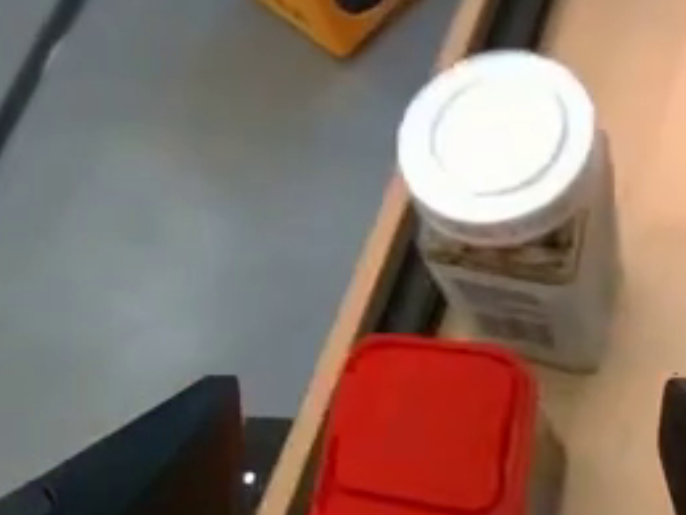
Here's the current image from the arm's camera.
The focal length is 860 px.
[INFO] farther-by the spot at (441, 19) vs the spot at (666, 188): 1.23 metres
[INFO] the spot at (325, 25) vs the spot at (563, 286) farther: The spot at (325, 25)
[INFO] Euclidean the spot at (46, 283)–the spot at (666, 188): 1.44 metres
[INFO] the spot at (328, 104) z-depth: 1.53 metres
[INFO] the spot at (481, 69) range from camera: 0.20 metres
[INFO] the spot at (46, 283) camera depth: 1.57 metres
